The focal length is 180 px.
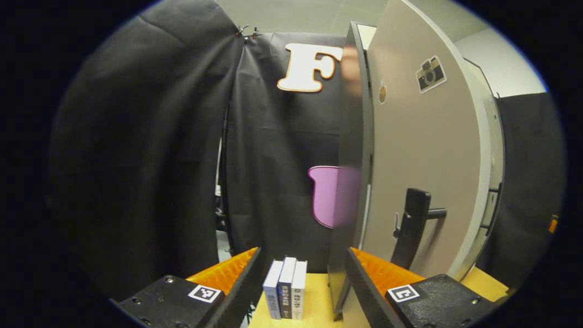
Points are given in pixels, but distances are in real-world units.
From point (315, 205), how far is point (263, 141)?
340mm

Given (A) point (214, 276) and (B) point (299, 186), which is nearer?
(A) point (214, 276)

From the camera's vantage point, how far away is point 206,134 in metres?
0.539

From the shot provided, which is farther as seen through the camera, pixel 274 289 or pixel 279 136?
pixel 279 136

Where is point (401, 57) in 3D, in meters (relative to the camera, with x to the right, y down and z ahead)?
(0.155, -0.183, 0.172)

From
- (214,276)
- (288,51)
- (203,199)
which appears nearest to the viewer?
(214,276)

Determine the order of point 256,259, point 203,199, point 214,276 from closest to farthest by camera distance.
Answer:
point 214,276, point 256,259, point 203,199

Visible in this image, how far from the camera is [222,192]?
62.2cm

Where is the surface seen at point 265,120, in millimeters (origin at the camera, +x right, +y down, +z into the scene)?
(-102, -188, 651)

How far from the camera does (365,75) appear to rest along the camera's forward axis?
0.296 metres

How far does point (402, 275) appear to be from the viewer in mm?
74

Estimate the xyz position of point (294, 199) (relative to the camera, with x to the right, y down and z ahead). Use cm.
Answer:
(1.2, 15.6, 65.8)

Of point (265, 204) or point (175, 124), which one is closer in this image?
point (175, 124)

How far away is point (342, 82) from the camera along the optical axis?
54.2 centimetres

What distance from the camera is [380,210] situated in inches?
9.96

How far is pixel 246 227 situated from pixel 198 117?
1.586ft

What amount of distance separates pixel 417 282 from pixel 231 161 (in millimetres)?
646

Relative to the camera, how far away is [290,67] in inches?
24.29

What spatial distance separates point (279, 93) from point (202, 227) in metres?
0.634

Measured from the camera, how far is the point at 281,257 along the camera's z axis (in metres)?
0.671

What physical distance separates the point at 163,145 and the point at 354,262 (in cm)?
47.5

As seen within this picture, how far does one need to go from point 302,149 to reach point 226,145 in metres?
0.287

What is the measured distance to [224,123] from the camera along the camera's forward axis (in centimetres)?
61.3
